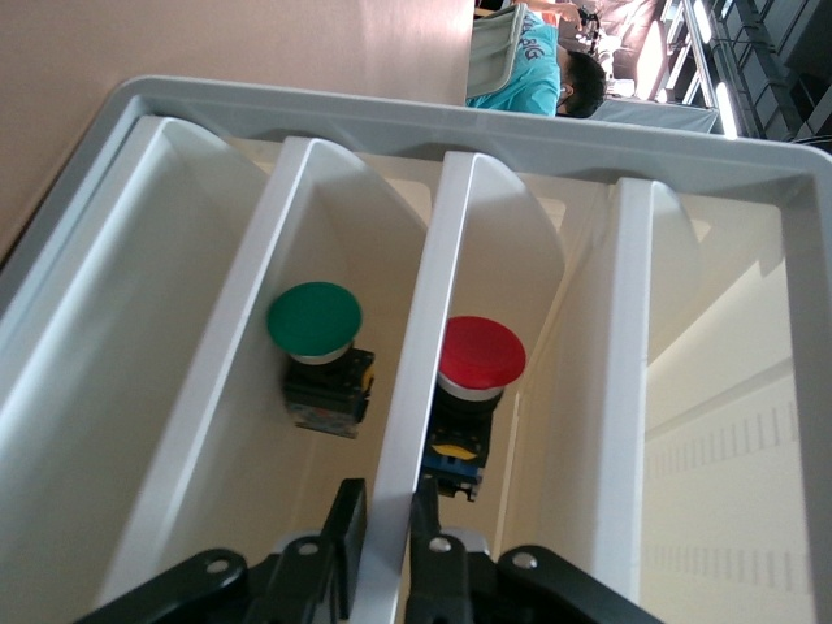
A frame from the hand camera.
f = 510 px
The span of the green-capped button located at column 315, row 326 from edge to edge is 3.8 centimetres.
Of the green-capped button located at column 315, row 326 and the drawer located at column 438, row 325, the more distant from the viewpoint is the green-capped button.
The camera depth at the red-capped button located at column 480, row 358 is 19.3 centimetres.
distance from the red-capped button located at column 480, row 358 to the drawer located at column 438, row 325 is roughly 3.5 centimetres
